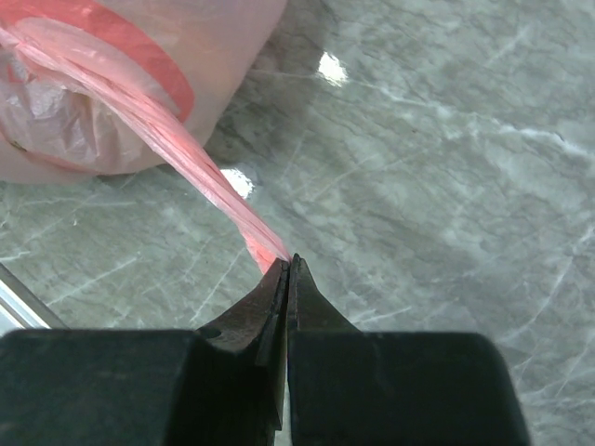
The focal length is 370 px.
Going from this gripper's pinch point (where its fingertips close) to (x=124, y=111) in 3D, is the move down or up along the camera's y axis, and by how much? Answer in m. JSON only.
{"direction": "up", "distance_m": 0.058}

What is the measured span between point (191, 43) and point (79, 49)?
0.042 meters

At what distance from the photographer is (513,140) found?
0.666ft

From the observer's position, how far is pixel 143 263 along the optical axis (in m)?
0.260

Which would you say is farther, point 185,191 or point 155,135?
point 185,191

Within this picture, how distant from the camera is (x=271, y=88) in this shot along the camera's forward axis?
0.224 meters

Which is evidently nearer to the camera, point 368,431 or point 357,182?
point 368,431

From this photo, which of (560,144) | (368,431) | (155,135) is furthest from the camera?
(560,144)

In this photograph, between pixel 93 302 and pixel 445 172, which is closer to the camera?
pixel 445 172

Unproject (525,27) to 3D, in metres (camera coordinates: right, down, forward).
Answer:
(0.118, -0.104, 0.193)

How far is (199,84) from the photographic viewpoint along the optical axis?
0.162m

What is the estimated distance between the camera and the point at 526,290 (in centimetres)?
21.4

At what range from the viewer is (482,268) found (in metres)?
0.217

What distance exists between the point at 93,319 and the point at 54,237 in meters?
0.068

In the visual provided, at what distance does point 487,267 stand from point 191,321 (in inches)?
7.84

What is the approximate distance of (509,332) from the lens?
219 mm

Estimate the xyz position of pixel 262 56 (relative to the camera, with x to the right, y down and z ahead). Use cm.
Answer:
(-2.6, -10.1, 22.2)

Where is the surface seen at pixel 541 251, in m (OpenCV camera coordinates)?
(0.137, 0.017, 0.209)

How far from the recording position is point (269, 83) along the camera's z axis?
224 mm

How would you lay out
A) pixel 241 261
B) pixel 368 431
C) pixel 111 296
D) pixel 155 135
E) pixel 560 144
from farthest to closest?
pixel 111 296 → pixel 241 261 → pixel 560 144 → pixel 155 135 → pixel 368 431

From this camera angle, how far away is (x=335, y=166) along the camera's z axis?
22.4 centimetres

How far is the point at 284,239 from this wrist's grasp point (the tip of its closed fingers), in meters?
0.089

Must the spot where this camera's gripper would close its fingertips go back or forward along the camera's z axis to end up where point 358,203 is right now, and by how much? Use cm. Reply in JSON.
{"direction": "forward", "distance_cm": 7.5}

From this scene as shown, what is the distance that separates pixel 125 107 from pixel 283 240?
0.132m

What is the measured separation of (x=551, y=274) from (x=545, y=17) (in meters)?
0.141

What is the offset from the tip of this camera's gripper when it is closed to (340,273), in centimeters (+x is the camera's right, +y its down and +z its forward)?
(2.8, 1.5, 8.4)

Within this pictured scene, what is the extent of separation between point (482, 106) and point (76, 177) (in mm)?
244
